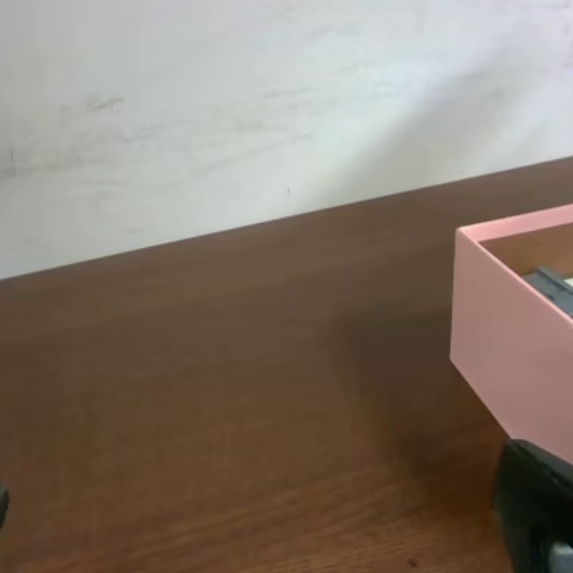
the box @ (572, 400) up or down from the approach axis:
down
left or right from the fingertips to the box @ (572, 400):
right
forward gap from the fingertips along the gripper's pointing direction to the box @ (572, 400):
11.9 centimeters
